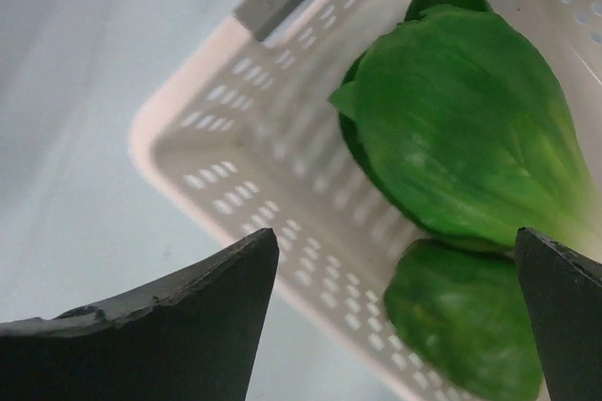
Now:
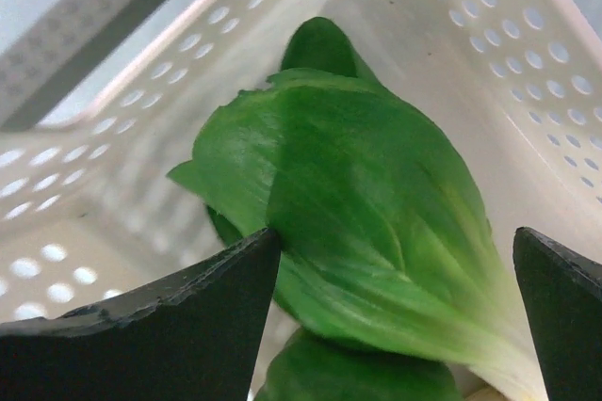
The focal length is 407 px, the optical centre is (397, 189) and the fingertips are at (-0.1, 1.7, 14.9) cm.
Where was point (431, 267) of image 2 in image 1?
[543, 165]
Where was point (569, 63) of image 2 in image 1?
out of view
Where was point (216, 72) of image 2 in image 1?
[352, 23]
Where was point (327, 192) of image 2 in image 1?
[466, 100]
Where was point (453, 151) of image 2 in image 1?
[552, 74]
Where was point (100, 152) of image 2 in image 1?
[268, 84]
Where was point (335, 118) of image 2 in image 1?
[472, 40]
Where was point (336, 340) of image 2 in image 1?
[456, 237]
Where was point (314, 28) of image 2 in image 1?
out of view
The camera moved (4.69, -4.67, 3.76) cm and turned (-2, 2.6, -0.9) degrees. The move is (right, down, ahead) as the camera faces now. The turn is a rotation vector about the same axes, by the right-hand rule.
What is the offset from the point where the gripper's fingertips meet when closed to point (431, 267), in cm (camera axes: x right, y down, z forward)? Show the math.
In image 1: (543, 165)
Lens distortion: small
Corrected for the turn = (543, 165) rotated by (2, -2.6, 0.9) degrees = (523, 153)
Parallax in y = 153 - 267 = -114 px
Pixels from centre = 153 - 189 = -36 px
Depth = (focal length × move down - pixels from centre × move ahead) / parallax = (407 × (-4.67) - (-36) × 3.76) / (-114) = (-1900.69 - (-135.36)) / (-114) = -1765.33 / (-114) = 15.5 cm
Right of the camera = (x - centre x) × depth / focal length = (431 - 397) × 15.5 / 407 = 1.3 cm
Down from the camera = (y - centre y) × depth / focal length = (267 - 189) × 15.5 / 407 = 3.0 cm
From the fingertips = (right, down, depth) - fingertips = (1.3, 3.0, 15.5) - (-0.1, 1.7, 14.9) = (1.4, 1.3, 0.6) cm
Between the fingers? maybe
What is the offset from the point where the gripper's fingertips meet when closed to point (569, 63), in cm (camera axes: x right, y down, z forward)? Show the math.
In image 1: out of view, so can't triangulate
Depth by eye ≈ 14.1 cm
Right of the camera = (x - centre x) × depth / focal length = (569 - 397) × 14.1 / 407 = 6.0 cm
Down from the camera = (y - centre y) × depth / focal length = (63 - 189) × 14.1 / 407 = -4.4 cm
From the fingertips = (right, down, depth) - fingertips = (6.0, -4.4, 14.1) - (-0.1, 1.7, 14.9) = (6.1, -6.1, -0.8) cm
Between the fingers? no
